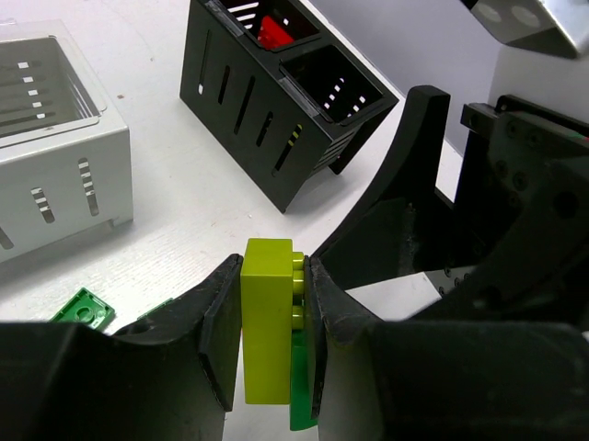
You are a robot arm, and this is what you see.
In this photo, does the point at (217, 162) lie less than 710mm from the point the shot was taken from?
yep

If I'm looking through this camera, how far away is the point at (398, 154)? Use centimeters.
16.6cm

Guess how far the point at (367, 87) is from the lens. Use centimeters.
35.3cm

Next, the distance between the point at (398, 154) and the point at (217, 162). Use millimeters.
273mm

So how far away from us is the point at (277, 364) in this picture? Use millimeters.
144mm

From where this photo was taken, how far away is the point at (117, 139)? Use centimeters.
23.7cm

